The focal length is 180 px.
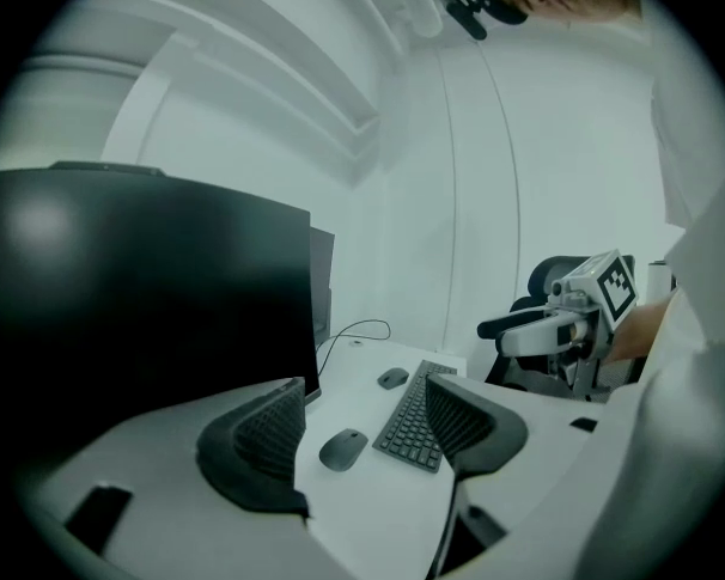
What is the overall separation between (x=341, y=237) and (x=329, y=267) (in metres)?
0.32

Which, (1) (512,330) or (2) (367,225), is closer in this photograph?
(1) (512,330)

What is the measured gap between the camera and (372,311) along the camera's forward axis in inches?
39.97

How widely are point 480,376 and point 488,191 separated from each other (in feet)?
2.95

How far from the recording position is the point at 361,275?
99.4 centimetres

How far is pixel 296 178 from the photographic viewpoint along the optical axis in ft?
2.02

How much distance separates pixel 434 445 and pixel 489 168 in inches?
42.64

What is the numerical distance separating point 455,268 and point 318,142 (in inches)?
33.65

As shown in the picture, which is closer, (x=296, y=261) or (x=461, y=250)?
(x=296, y=261)

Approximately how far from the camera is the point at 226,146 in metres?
0.37

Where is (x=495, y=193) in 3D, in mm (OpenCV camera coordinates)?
(616, -454, 661)

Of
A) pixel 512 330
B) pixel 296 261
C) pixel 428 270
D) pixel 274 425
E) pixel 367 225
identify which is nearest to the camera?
pixel 274 425

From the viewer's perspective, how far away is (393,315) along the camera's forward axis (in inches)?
38.12

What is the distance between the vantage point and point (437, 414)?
7.2cm

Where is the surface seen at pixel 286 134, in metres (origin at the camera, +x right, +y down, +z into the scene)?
(-0.289, -0.585, 0.527)

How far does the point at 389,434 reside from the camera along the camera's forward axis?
311 millimetres

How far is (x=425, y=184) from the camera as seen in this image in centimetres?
82.1

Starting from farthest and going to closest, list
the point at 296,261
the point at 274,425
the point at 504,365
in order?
the point at 504,365
the point at 296,261
the point at 274,425

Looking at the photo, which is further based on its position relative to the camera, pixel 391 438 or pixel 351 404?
pixel 351 404

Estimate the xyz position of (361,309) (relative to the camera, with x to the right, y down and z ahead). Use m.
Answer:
(-0.004, 0.110, 1.023)

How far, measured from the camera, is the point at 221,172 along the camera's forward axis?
387mm

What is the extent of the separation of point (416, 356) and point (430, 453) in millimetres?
458

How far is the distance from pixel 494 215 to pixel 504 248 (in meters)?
0.16
